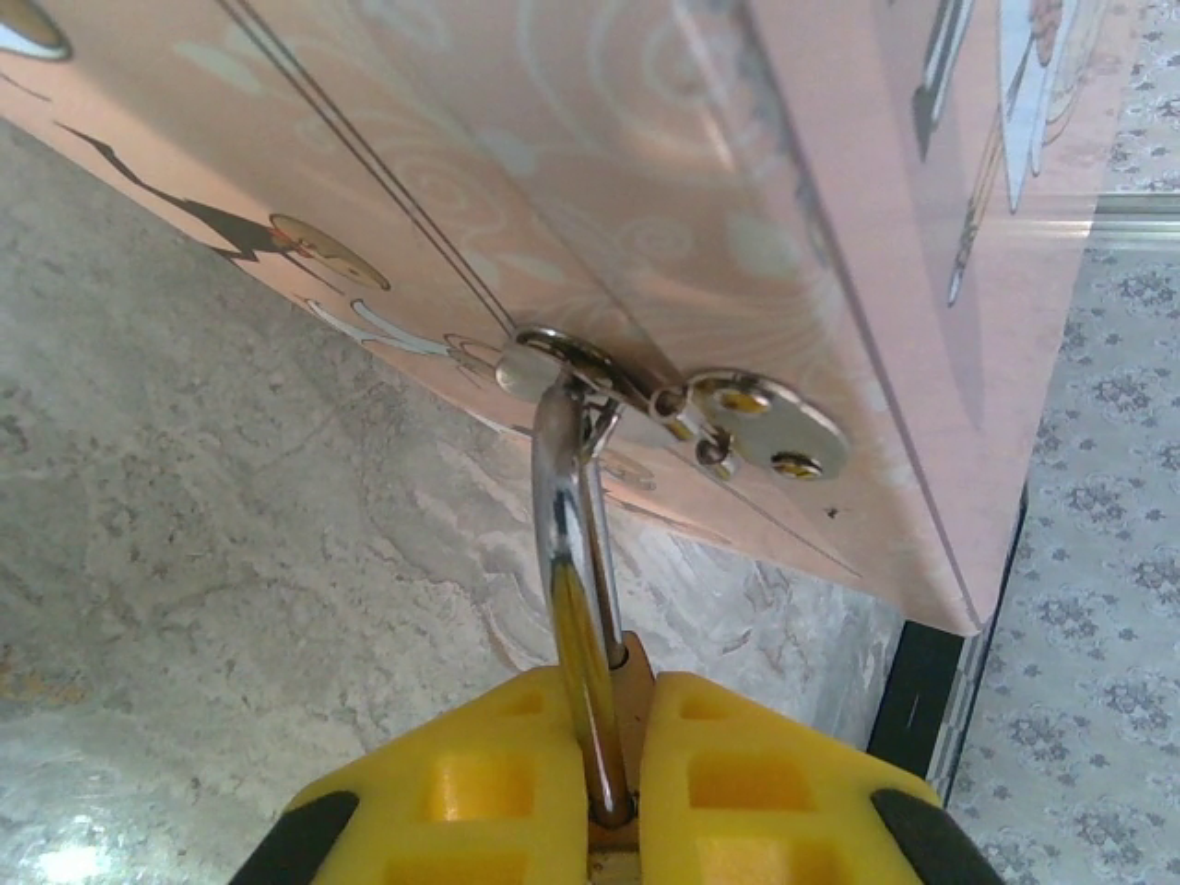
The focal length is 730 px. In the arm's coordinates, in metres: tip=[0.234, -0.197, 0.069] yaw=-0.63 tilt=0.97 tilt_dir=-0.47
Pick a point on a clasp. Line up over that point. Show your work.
Clasp: pixel (738, 415)
Where the gripper would land: (342, 592)
Gap right in the picture ≈ -0.001 m
Gap up in the picture ≈ 0.042 m
Picture right, in the arm's axes = (cos(yaw), sin(yaw)) = (cos(-0.63), sin(-0.63)) = (0.808, -0.589)
Picture up, in the arm's axes = (-sin(yaw), cos(yaw)) = (0.589, 0.808)
Move = gap right * picture right + gap up * picture up = -0.001 * (0.808, -0.589) + 0.042 * (0.589, 0.808) = (0.024, 0.035) m
Goal = tip + move = (0.234, -0.197) + (0.024, 0.035) = (0.258, -0.162) m
Distance to move = sqrt(0.024^2 + 0.035^2) = 0.042 m
Lined up before the move (within 0.02 m)? 0.042 >= 0.02, so no
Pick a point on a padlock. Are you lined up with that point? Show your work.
Padlock: pixel (629, 710)
Where the gripper would land: (342, 592)
Gap right in the picture ≈ -0.009 m, ignoring height (the point only appears right of the landing spot because of the viewpoint)
Gap up in the picture ≈ 0.011 m, ignoring height (the point only appears below the landing spot because of the viewpoint)
Picture right, in the arm's axes = (cos(yaw), sin(yaw)) = (cos(-0.63), sin(-0.63)) = (0.808, -0.589)
Picture up, in the arm's axes = (-sin(yaw), cos(yaw)) = (0.589, 0.808)
Move = gap right * picture right + gap up * picture up = -0.009 * (0.808, -0.589) + 0.011 * (0.589, 0.808) = (-0.001, 0.014) m
Goal = tip + move = (0.234, -0.197) + (-0.001, 0.014) = (0.233, -0.183) m
Distance to move = sqrt((-0.001)^2 + 0.014^2) = 0.014 m
Lined up (within 0.02 m)? 0.014 < 0.02, so yes
